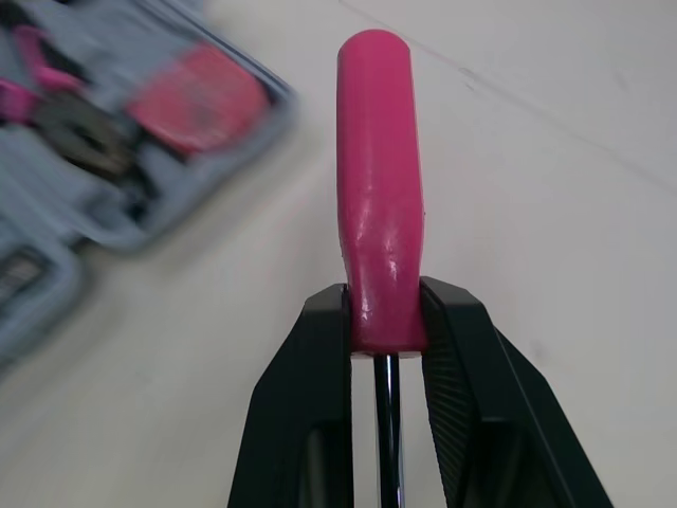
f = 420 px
In this picture, the tool case at (55, 205) is positioned, with respect to the pink handle, to the left.
Compared with the tool case at (55, 205), the pink handle is, in distance from the camera, closer.
